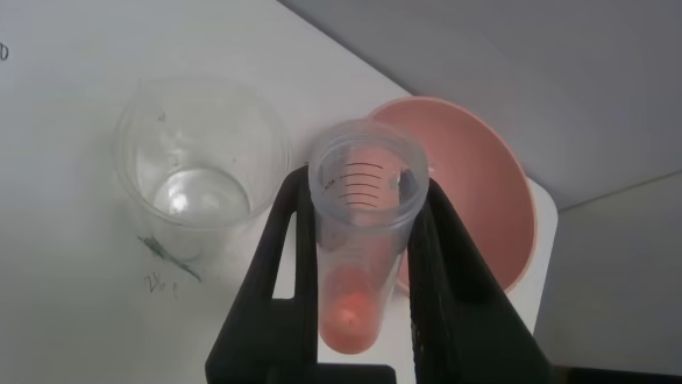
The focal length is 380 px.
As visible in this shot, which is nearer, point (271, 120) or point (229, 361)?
point (229, 361)

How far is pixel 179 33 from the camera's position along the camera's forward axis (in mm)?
308

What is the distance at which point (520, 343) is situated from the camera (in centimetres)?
7.0

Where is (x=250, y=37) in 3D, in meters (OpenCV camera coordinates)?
(-0.080, -0.136, 0.331)

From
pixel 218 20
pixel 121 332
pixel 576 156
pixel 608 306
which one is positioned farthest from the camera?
pixel 608 306

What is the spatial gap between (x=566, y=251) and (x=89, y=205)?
501 mm

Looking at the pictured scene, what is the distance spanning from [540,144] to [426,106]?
5.82 inches

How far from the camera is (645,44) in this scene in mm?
257

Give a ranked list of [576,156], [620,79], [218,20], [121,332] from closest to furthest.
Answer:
[121,332]
[620,79]
[218,20]
[576,156]

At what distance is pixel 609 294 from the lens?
1.645ft

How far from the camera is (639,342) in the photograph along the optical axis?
1.837 feet

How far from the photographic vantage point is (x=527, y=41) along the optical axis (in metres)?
0.289

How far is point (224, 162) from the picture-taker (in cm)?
28.3

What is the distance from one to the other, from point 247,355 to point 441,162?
0.895 ft

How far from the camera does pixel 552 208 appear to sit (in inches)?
15.61

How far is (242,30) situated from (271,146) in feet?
0.371

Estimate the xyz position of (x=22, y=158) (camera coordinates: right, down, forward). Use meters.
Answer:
(-0.206, -0.022, 0.235)

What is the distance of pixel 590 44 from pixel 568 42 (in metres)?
0.014

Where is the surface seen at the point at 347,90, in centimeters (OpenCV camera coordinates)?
(0.6, -9.3, 34.9)

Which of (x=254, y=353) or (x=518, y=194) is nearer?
(x=254, y=353)

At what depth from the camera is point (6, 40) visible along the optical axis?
0.257 meters

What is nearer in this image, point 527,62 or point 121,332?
point 121,332

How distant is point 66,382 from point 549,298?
602mm
